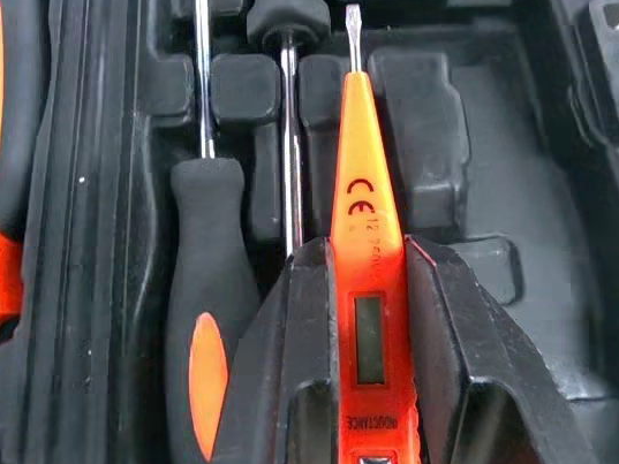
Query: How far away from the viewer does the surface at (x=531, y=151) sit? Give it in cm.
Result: 13.0 centimetres
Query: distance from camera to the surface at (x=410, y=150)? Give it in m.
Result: 0.113 metres
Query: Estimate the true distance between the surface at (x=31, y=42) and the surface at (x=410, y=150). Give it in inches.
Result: 3.9 inches
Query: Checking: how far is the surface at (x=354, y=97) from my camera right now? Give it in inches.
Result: 4.1 inches
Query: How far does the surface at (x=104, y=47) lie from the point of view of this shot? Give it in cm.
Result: 11.8 centimetres
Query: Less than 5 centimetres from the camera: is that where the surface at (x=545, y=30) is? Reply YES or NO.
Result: NO
